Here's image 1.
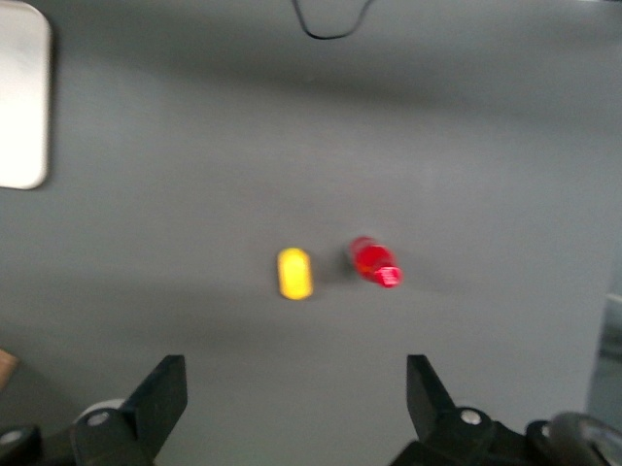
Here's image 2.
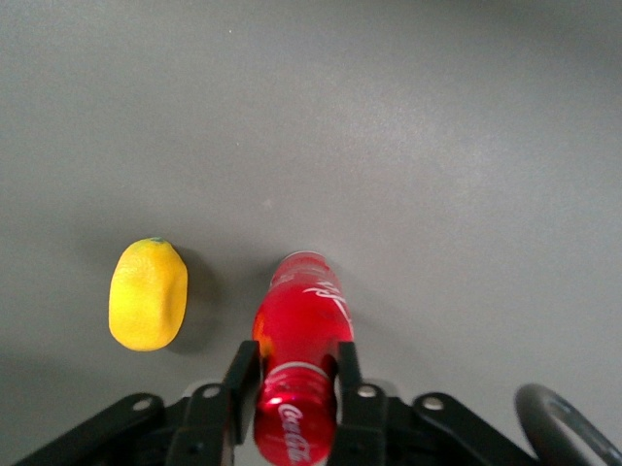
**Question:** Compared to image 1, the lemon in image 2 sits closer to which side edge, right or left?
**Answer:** left

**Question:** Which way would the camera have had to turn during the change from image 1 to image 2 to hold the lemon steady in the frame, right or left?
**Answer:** left

